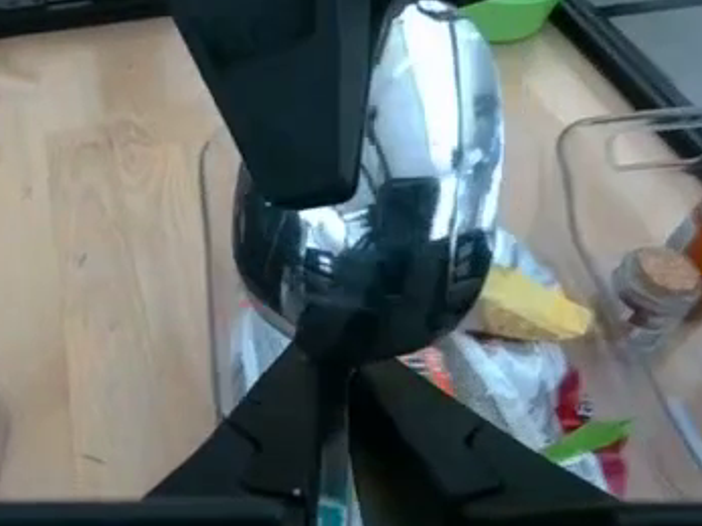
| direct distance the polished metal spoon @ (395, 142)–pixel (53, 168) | 40.9 cm |
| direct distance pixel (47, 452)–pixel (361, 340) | 28.6 cm |
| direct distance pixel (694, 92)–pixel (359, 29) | 226.1 cm |
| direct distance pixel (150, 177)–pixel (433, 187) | 38.5 cm |
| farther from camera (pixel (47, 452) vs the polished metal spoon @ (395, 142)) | Pixel (47, 452) |
